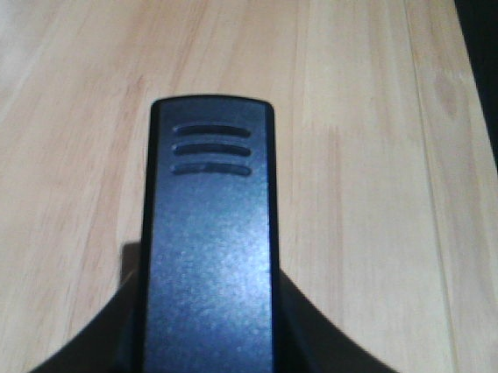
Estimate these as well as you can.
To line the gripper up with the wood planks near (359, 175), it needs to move 8 centimeters right.
